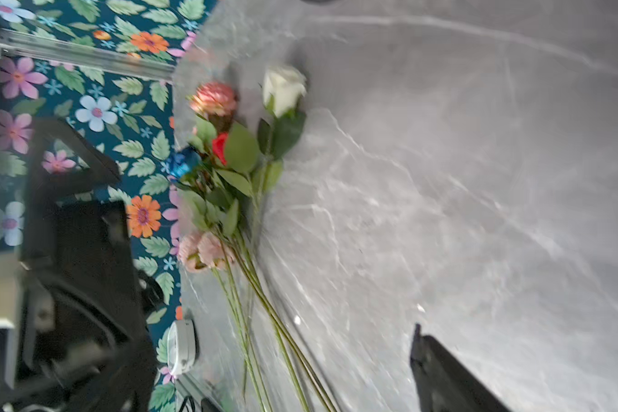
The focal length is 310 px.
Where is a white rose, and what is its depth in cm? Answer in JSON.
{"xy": [284, 88], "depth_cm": 35.3}
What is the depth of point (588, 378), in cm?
17.2
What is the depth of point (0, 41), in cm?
66.7
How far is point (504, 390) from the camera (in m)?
0.204
